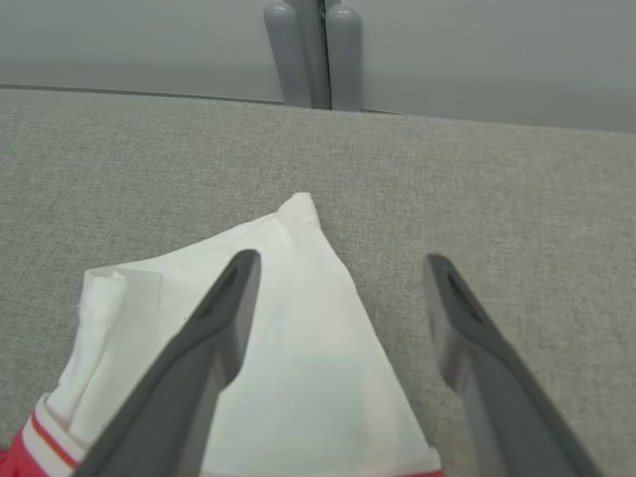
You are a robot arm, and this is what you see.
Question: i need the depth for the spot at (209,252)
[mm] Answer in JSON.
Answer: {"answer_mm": 189}

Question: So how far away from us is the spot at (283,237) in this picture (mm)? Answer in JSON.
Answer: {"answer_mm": 186}

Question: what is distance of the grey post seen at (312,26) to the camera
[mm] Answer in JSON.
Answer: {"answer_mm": 468}

